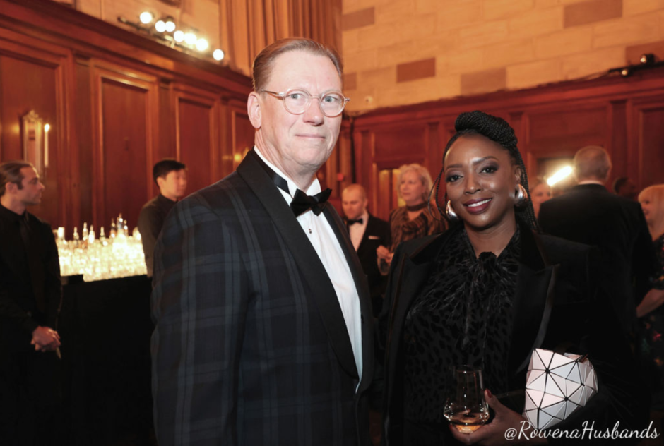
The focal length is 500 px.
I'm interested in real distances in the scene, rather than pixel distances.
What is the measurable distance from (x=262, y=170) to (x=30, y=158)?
475 centimetres

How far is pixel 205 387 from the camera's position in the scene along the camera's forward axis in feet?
3.58

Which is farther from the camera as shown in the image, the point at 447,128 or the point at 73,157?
the point at 447,128

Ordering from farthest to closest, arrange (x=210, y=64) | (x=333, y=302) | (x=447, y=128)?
(x=447, y=128)
(x=210, y=64)
(x=333, y=302)

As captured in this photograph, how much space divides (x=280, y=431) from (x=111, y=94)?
5747 millimetres

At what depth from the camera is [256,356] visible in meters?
1.20

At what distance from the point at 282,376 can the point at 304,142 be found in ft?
1.99

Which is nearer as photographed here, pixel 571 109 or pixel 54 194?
pixel 54 194

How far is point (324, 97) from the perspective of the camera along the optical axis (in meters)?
1.37

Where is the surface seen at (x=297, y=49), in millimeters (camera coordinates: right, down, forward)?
(-95, -472, 1353)

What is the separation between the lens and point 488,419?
133cm

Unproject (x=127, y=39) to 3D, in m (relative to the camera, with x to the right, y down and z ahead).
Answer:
(-2.49, -2.23, 6.05)

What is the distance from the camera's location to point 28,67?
5148 mm

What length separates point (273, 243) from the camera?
4.10 feet

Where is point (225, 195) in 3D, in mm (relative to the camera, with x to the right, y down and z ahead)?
(-269, -71, 1258)

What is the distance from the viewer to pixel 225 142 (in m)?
7.57

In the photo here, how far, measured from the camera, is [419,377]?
5.55 feet

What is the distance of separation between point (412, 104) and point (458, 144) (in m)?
7.64

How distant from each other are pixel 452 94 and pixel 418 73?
79cm

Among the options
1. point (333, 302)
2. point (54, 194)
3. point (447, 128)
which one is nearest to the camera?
point (333, 302)

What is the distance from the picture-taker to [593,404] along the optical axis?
1.42m

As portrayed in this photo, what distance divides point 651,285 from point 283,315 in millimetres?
2983
